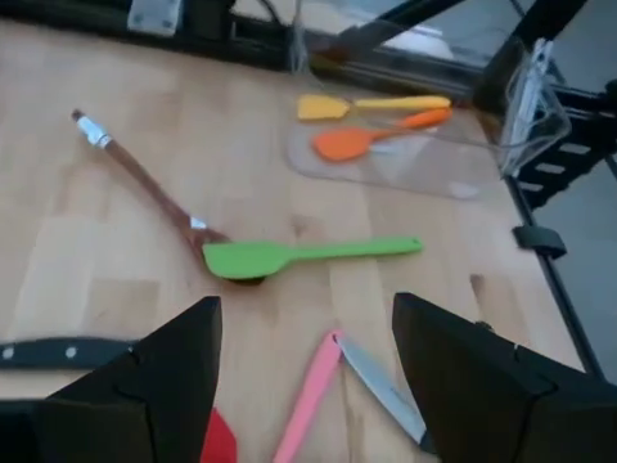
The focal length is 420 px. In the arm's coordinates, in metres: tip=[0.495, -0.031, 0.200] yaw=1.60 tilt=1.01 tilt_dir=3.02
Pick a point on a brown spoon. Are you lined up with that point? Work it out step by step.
Brown spoon: at (152, 185)
Going straight down, the gripper lands at: (210, 446)
Offset right in the picture ≈ -0.067 m
Offset up in the picture ≈ 0.188 m
Picture right, in the arm's axes = (cos(yaw), sin(yaw)) = (cos(1.60), sin(1.60)) = (-0.029, 1.000)
Picture up, in the arm's axes = (-sin(yaw), cos(yaw)) = (-1.000, -0.029)
Move = offset right · picture right + offset up · picture up = -0.067 · (-0.029, 1.000) + 0.188 · (-1.000, -0.029) = (-0.186, -0.072) m
Goal = tip + move = (0.495, -0.031) + (-0.186, -0.072) = (0.309, -0.103) m
Length of the move = √((-0.186)² + (-0.072)²) = 0.199 m
Lined up (within 0.02 m)? 0.199 ≥ 0.02, so no
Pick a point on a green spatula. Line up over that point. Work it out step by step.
Green spatula: at (300, 252)
Going straight down, the gripper lands at: (210, 446)
Offset right in the picture ≈ 0.060 m
Offset up in the picture ≈ 0.143 m
Picture right, in the arm's axes = (cos(yaw), sin(yaw)) = (cos(1.60), sin(1.60)) = (-0.029, 1.000)
Picture up, in the arm's axes = (-sin(yaw), cos(yaw)) = (-1.000, -0.029)
Move = offset right · picture right + offset up · picture up = 0.060 · (-0.029, 1.000) + 0.143 · (-1.000, -0.029) = (-0.145, 0.056) m
Goal = tip + move = (0.495, -0.031) + (-0.145, 0.056) = (0.350, 0.025) m
Length of the move = √((-0.145)² + 0.056²) = 0.155 m
Lined up to begin with (within 0.02 m)? 0.155 ≥ 0.02, so no
